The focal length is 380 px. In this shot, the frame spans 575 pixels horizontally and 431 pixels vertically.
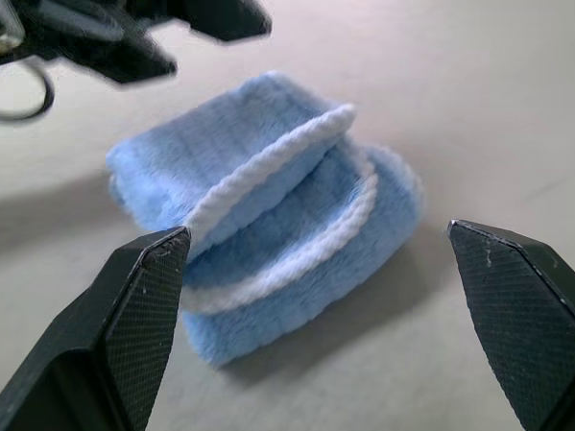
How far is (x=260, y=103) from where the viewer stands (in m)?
0.197

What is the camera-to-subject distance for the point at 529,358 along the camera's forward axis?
70mm

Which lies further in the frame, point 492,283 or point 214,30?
point 214,30

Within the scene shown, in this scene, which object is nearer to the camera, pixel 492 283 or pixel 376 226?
pixel 492 283

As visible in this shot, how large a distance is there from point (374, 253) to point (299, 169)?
1.92 inches

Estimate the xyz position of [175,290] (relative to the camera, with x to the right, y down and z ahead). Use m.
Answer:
(-0.026, 0.018, 0.089)

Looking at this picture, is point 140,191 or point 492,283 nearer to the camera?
point 492,283

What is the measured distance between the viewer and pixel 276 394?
0.484ft

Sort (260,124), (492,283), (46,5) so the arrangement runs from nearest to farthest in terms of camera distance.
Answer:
(492,283), (46,5), (260,124)

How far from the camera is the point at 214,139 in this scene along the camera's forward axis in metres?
0.189

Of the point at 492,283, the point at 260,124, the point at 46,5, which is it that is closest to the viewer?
the point at 492,283

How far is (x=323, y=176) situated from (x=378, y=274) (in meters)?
0.052

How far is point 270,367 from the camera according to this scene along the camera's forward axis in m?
0.156

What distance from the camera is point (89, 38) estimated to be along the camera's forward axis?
13.2 centimetres

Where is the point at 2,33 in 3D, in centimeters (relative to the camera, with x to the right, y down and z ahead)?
(-11.8, -7.5, 15.4)

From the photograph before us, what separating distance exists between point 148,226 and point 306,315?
0.081 m

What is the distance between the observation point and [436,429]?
123 millimetres

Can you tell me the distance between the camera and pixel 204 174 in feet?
0.570

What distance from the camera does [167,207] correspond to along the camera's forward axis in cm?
16.5

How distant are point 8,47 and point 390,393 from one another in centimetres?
20.8

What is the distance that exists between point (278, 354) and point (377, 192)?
82mm

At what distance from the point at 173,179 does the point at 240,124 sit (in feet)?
0.149

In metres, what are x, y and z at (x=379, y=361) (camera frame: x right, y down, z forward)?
(0.036, 0.057, 0.148)
